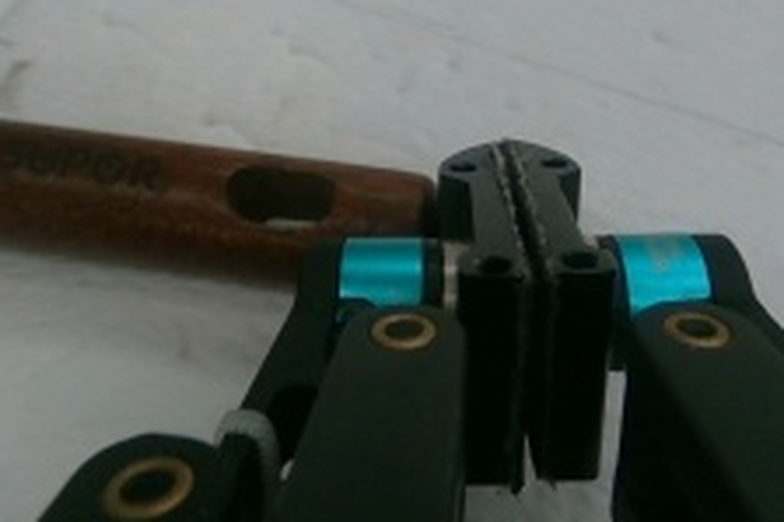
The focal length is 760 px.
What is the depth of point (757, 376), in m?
0.060
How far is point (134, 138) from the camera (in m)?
0.108
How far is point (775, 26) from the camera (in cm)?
14.0
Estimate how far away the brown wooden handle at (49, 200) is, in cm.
10.9
